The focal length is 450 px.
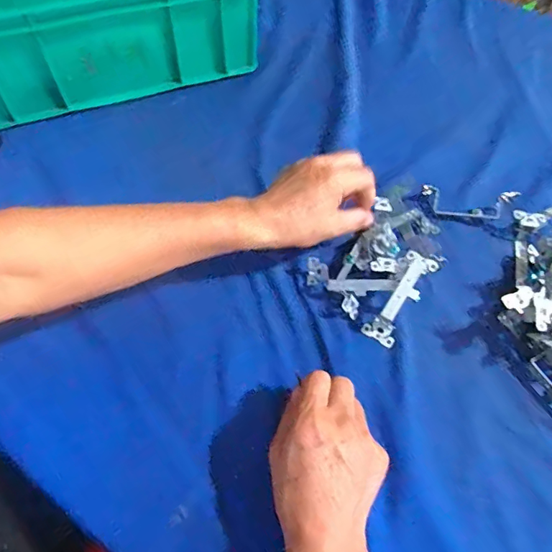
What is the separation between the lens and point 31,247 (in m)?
0.34

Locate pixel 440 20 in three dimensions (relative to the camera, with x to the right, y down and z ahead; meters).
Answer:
(0.278, -0.431, 0.755)

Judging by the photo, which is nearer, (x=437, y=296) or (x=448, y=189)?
(x=437, y=296)

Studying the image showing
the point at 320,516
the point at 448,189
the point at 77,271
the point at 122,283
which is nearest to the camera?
the point at 320,516

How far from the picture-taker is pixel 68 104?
1.994 ft

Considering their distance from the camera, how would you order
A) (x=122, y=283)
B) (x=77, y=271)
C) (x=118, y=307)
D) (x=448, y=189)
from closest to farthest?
(x=77, y=271)
(x=122, y=283)
(x=118, y=307)
(x=448, y=189)

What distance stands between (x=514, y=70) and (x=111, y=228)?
2.197 ft

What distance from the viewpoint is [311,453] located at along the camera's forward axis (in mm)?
331

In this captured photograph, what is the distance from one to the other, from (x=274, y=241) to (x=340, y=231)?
0.224ft

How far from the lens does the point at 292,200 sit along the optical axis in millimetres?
421

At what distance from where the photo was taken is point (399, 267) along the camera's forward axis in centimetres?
47.4

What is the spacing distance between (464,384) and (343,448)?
0.564ft

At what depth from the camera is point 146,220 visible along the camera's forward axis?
0.39 m

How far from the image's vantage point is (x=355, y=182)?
0.43 meters

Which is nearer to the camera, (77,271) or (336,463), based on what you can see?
(336,463)

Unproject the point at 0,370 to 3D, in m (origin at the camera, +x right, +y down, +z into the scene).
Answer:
(-0.250, 0.086, 0.415)

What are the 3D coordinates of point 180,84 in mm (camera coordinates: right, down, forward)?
(-137, -274, 647)

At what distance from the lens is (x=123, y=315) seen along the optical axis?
0.46 metres

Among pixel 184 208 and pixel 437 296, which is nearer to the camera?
pixel 184 208

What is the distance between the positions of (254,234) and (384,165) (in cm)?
26.9

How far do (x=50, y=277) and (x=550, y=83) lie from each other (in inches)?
29.87

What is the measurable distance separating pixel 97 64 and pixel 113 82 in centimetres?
3.2

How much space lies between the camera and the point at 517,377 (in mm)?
426
